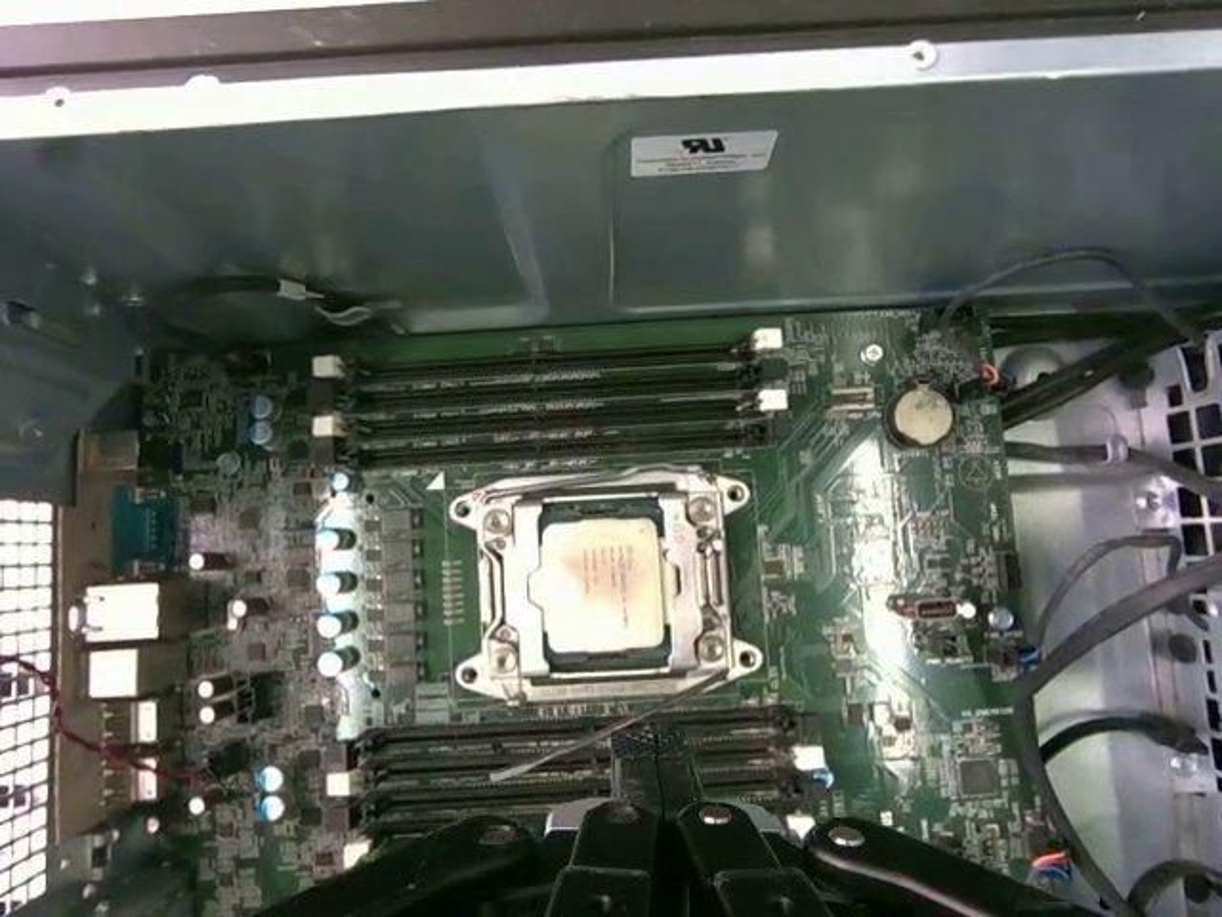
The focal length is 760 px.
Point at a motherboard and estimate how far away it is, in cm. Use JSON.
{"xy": [455, 553], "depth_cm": 26.0}
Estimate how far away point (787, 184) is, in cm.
17.4
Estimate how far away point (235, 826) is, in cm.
25.0
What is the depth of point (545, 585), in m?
0.252
